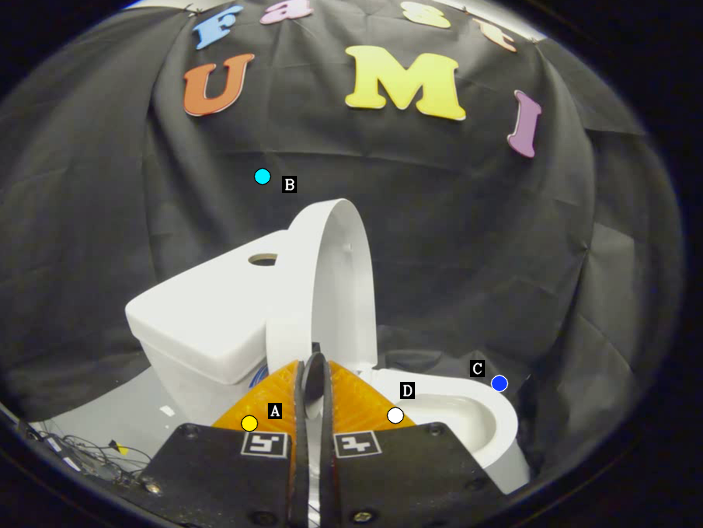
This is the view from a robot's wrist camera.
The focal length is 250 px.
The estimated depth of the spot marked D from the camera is 0.089 m.
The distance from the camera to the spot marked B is 0.833 m.
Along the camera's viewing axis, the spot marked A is 0.077 m out.
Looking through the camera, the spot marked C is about 0.986 m away.
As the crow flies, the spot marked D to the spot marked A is 0.063 m.
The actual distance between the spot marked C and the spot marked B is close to 1.570 m.
